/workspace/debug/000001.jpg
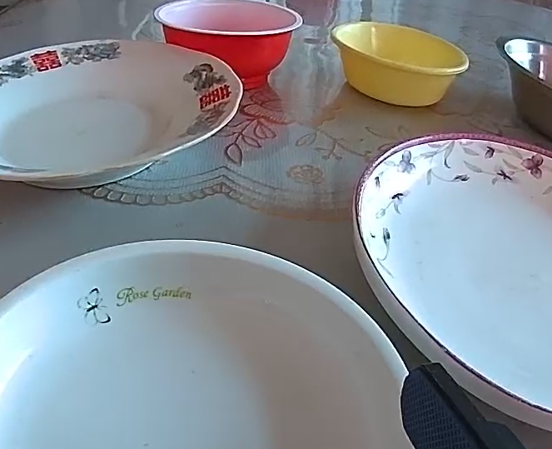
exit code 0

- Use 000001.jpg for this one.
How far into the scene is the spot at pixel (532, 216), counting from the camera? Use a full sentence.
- The camera is separated from the spot at pixel (532, 216) by 11 in.
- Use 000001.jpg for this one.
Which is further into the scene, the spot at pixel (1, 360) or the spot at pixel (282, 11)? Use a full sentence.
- Out of the spot at pixel (1, 360) and the spot at pixel (282, 11), the one further from the camera is the spot at pixel (282, 11).
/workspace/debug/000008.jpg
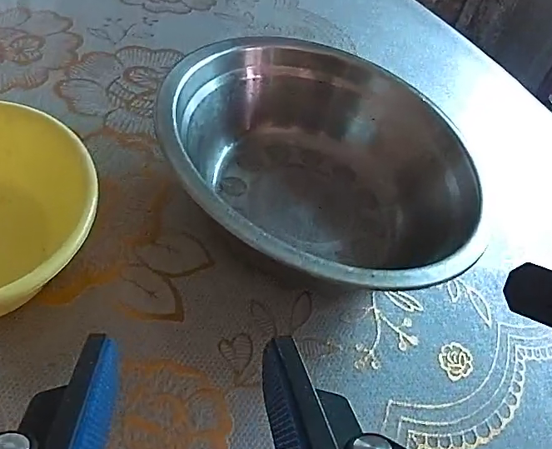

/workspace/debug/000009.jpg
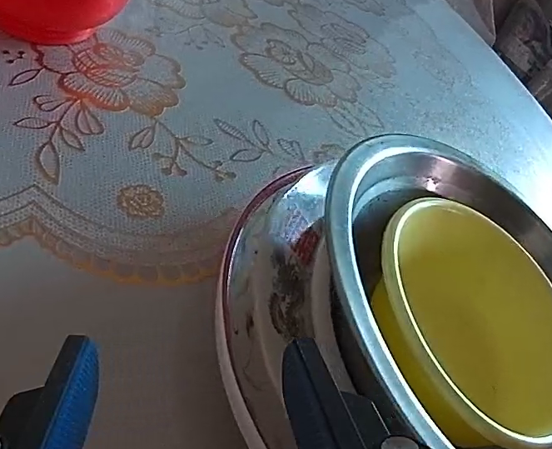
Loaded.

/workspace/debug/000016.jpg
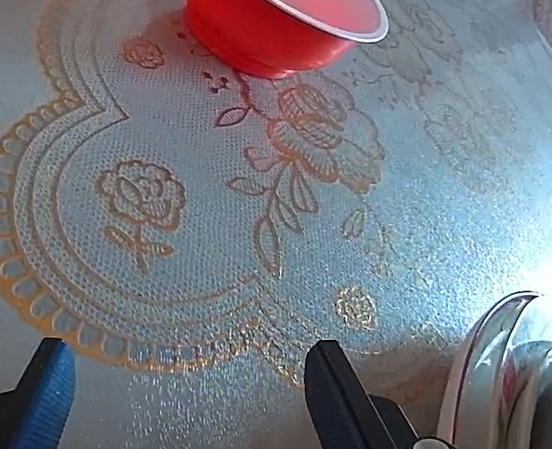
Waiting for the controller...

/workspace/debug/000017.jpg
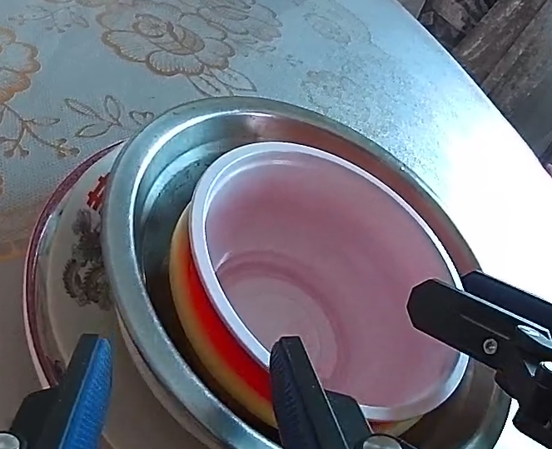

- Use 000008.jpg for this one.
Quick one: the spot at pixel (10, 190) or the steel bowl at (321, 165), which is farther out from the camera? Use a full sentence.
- Between the steel bowl at (321, 165) and the spot at pixel (10, 190), the greater distance from the camera belongs to the steel bowl at (321, 165).
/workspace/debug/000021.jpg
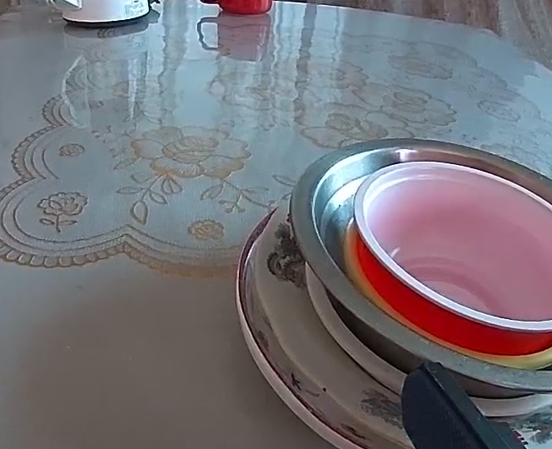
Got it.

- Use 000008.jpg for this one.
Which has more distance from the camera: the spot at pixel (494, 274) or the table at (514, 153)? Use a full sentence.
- As for the table at (514, 153) and the spot at pixel (494, 274), the farther away is the table at (514, 153).
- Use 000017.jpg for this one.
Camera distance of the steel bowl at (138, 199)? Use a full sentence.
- In camera coordinates, the steel bowl at (138, 199) has a depth of 6 in.
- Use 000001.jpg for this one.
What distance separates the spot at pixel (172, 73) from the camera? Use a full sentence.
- Relative to the camera, the spot at pixel (172, 73) sits at a depth of 13 in.
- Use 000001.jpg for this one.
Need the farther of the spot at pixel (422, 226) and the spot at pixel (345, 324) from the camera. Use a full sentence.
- As for the spot at pixel (422, 226) and the spot at pixel (345, 324), the farther away is the spot at pixel (422, 226).
